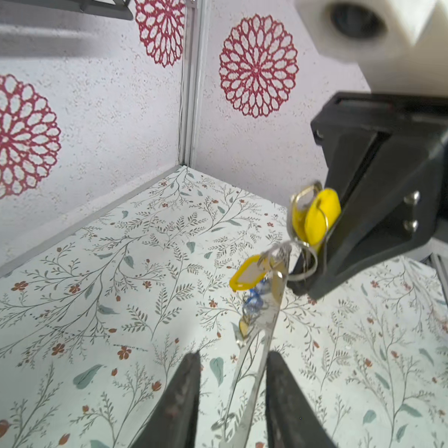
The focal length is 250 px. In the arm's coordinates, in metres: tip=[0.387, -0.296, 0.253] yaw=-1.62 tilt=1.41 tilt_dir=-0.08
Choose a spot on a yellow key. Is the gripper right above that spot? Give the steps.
Yellow key: at (319, 221)
Where the gripper would land: below the image
Gap right in the image ≈ 0.035 m
Gap up in the image ≈ 0.042 m
Image right, in the arm's axes = (cos(yaw), sin(yaw)) = (cos(-1.62), sin(-1.62)) = (-0.049, -0.999)
Image up, in the arm's axes = (-sin(yaw), cos(yaw)) = (0.999, -0.049)
Move = gap right × image right + gap up × image up = 0.035 × (-0.049, -0.999) + 0.042 × (0.999, -0.049) = (0.040, -0.037) m
Target = tip + move = (0.387, -0.296) + (0.040, -0.037) = (0.427, -0.333) m
Distance to move = √(0.040² + (-0.037)²) = 0.054 m
Lined up (within 0.02 m)? 0.054 ≥ 0.02, so no
